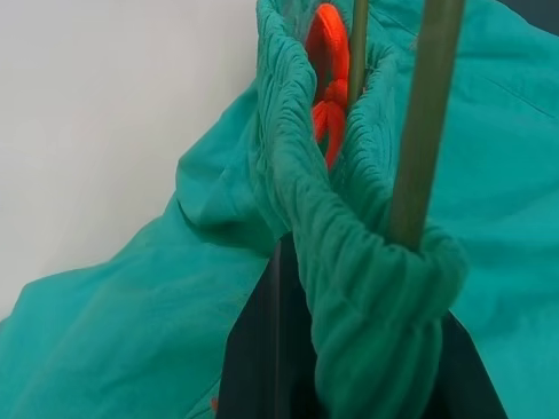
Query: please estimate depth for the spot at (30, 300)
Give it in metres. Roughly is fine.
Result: I'd estimate 0.17m.
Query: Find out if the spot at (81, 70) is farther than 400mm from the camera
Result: nope
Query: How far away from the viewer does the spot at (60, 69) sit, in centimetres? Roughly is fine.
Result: The depth is 27cm.
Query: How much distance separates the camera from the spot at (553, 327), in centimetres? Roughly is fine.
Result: Roughly 15cm from the viewpoint.
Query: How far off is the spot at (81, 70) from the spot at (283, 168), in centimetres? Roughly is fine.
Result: About 23cm apart.
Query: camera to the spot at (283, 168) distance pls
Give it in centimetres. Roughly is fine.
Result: About 7cm.
